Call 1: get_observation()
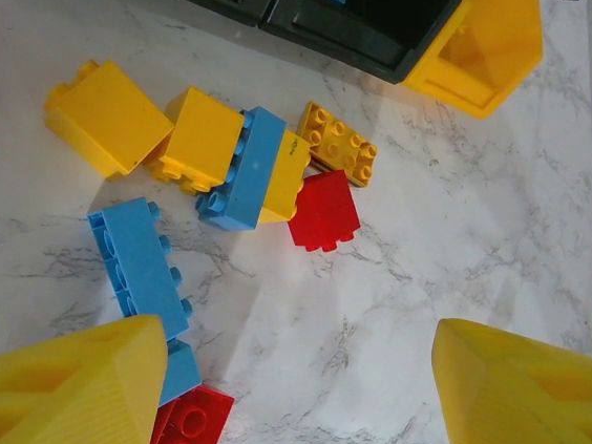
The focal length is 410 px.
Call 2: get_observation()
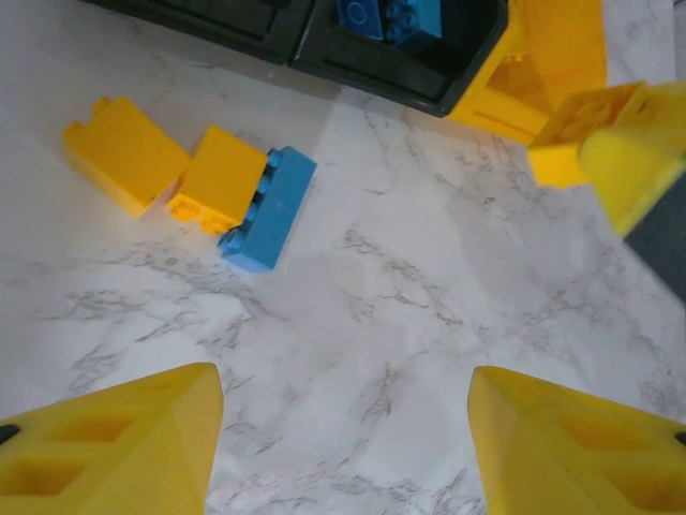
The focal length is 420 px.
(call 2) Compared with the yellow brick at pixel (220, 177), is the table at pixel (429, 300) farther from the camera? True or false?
true
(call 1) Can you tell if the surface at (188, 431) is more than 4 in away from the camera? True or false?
true
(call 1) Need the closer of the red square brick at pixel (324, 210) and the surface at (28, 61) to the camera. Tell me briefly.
I'd say the surface at (28, 61).
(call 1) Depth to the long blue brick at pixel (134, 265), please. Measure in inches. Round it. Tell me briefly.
About 7 in.
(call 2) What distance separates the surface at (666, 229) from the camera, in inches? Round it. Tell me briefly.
The depth is 6 in.
